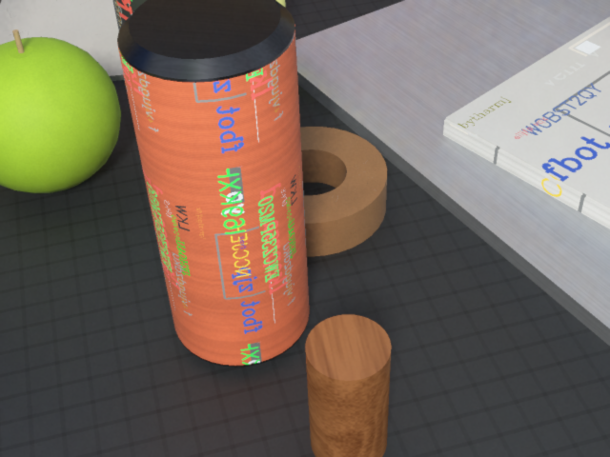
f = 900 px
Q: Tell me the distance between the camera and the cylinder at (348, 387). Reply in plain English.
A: Along the camera's viewing axis, the cylinder at (348, 387) is 27.2 cm out.
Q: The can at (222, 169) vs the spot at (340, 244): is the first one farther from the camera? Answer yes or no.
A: No.
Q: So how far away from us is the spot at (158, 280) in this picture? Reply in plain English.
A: From the lens, the spot at (158, 280) is about 37.5 cm away.
